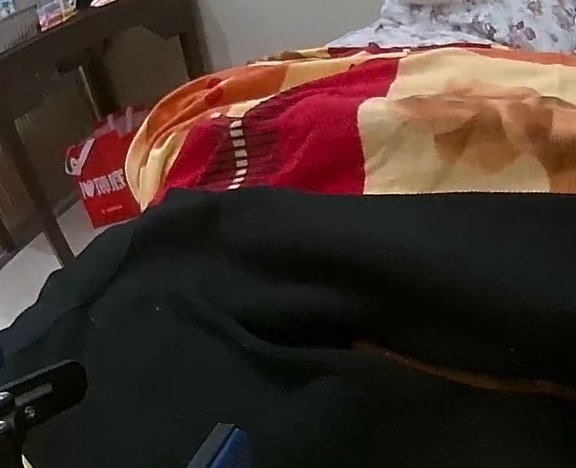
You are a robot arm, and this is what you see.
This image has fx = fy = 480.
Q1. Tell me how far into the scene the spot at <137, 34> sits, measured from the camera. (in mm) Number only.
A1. 1922

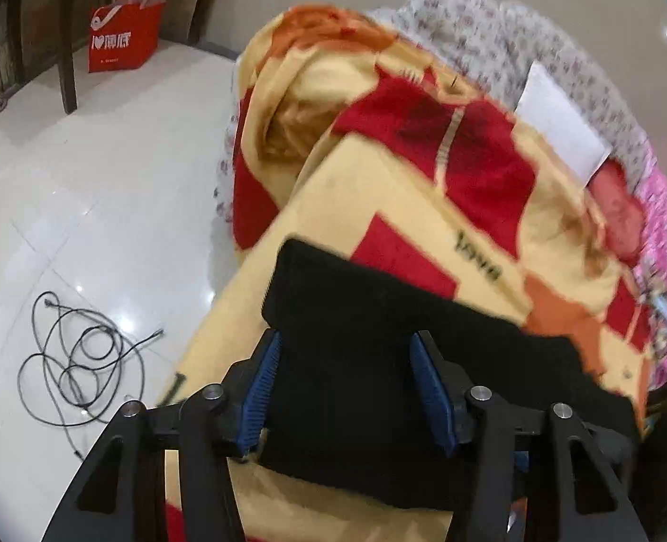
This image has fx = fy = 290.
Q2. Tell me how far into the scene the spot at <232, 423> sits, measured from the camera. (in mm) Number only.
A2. 67

